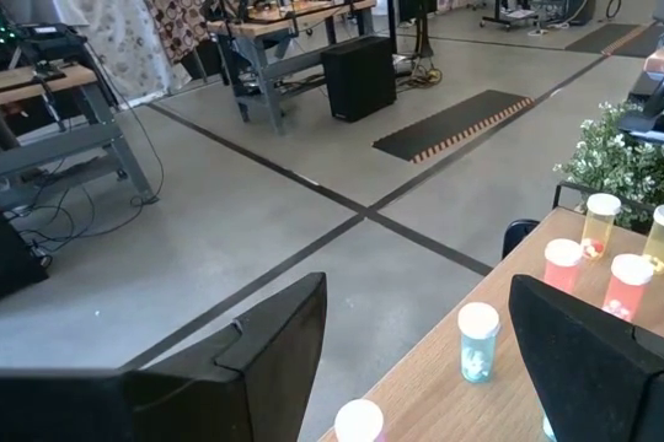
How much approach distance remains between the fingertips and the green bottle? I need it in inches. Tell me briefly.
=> Something like 5.1 inches.
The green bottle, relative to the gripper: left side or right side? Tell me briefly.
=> Looks like right.
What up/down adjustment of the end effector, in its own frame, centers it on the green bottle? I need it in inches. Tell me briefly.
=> I'd say 4.4 inches down.
